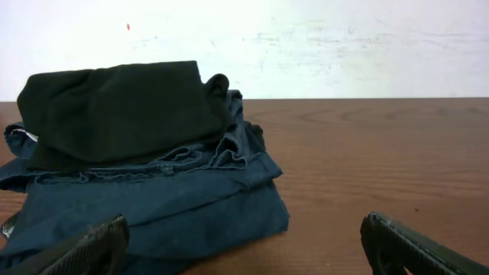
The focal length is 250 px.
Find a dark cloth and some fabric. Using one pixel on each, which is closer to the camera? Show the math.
Dark cloth: pixel (111, 115), depth ≈ 26.1 cm
Fabric: pixel (197, 201), depth ≈ 22.8 cm
Compare the depths: 22.8 < 26.1
Closer to the camera: fabric
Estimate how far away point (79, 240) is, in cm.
6.8
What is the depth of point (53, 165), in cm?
22.7
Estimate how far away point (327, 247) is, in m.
0.271
